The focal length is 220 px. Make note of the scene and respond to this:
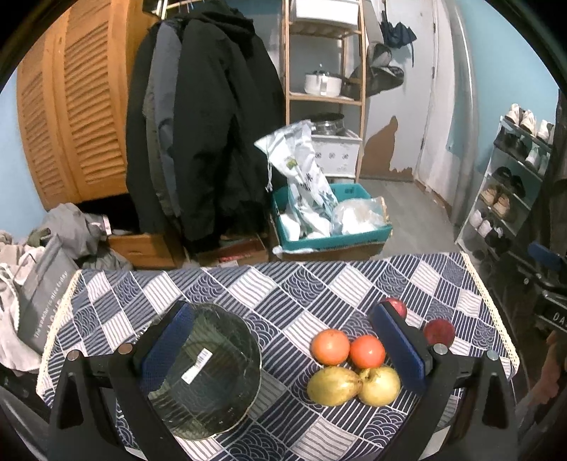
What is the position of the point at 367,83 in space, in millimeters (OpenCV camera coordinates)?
(343, -628, 660)

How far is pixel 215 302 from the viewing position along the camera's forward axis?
15.95 inches

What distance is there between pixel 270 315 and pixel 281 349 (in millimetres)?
69

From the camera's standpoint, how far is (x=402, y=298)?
423 mm

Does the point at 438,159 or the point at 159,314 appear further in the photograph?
the point at 438,159

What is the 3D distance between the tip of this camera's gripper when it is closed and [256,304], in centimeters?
28.2

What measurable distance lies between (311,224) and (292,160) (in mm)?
196

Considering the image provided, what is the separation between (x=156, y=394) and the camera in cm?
25.5

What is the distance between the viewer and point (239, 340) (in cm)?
34.6

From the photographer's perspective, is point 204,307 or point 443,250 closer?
point 204,307

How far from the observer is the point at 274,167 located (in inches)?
21.83

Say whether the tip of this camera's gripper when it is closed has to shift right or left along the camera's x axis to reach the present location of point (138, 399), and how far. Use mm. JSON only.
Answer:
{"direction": "left", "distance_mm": 44}

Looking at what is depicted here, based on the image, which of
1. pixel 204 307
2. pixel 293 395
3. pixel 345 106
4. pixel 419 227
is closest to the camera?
pixel 293 395

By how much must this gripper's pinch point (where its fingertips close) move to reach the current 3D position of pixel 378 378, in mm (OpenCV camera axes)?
(136, 162, 108)

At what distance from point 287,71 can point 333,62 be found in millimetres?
387

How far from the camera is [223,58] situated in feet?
1.390

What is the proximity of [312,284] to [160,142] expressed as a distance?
0.524 m

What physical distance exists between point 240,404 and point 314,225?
505 mm

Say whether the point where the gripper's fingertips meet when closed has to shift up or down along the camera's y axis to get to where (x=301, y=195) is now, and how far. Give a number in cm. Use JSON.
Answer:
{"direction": "up", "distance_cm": 16.1}

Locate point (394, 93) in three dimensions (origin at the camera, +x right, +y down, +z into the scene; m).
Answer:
(0.859, -1.112, 1.218)

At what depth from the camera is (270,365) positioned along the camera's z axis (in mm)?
301

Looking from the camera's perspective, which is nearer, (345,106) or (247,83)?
(247,83)

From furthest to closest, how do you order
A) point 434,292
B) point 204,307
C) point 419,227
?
point 419,227
point 434,292
point 204,307

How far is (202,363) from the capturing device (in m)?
0.317

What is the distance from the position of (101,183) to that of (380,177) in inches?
76.56

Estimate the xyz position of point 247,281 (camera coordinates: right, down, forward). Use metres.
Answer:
(-0.071, 0.086, 0.436)

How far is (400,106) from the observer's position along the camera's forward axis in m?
1.286
